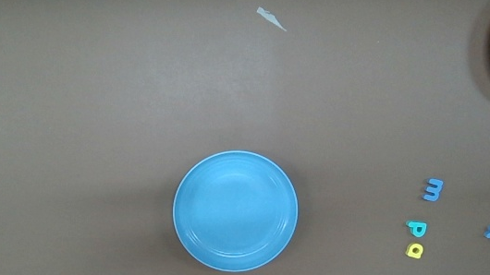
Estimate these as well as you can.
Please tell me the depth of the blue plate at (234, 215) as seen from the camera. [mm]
That's 584 mm.
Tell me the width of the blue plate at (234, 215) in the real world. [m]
Just about 0.196 m.
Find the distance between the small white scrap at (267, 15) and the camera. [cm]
I'd say 54.1 cm.
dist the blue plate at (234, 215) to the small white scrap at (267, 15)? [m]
Close to 0.315 m.
